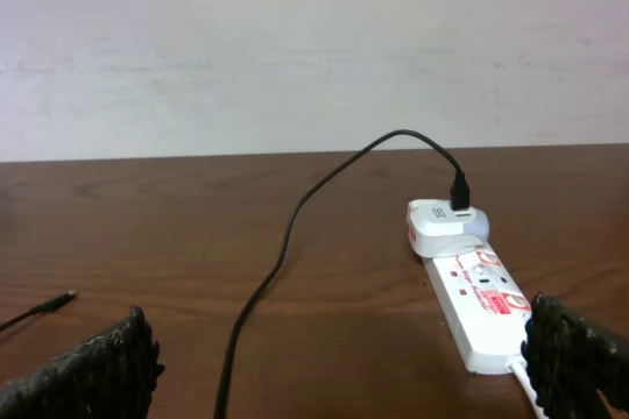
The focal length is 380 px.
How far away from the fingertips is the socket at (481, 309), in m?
0.231 m
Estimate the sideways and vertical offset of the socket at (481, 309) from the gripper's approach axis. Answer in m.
0.115 m to the right, 0.120 m down
